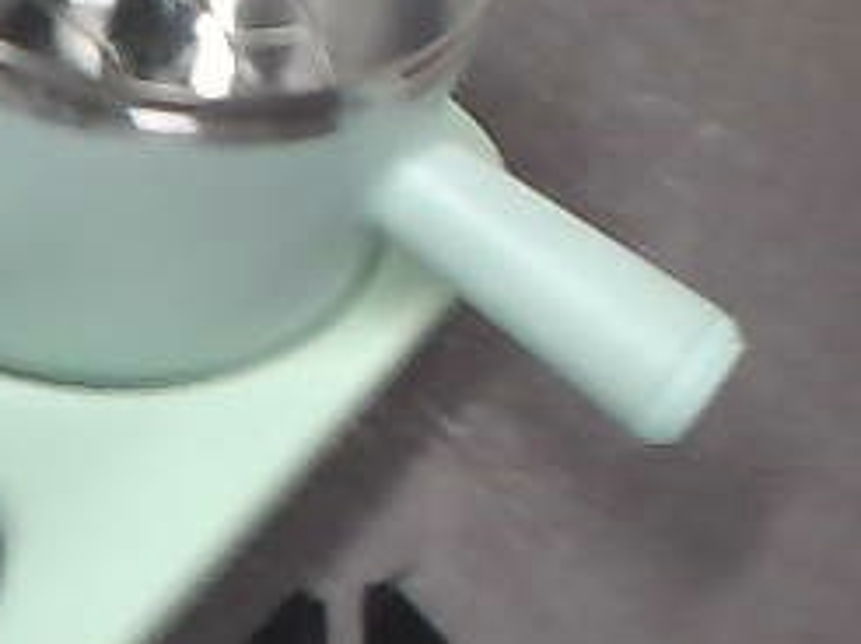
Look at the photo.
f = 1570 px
> Does a 0.04 meters opening suffice to grasp the pot handle seen at (561,295) across its width?
Yes
> Estimate the actual length of the pot handle seen at (561,295). Tell me briefly.
Somewhere around 0.081 meters.
> Quick one: depth of the pot handle seen at (561,295)? Answer in a sentence.
It's roughly 0.324 meters from the lens.
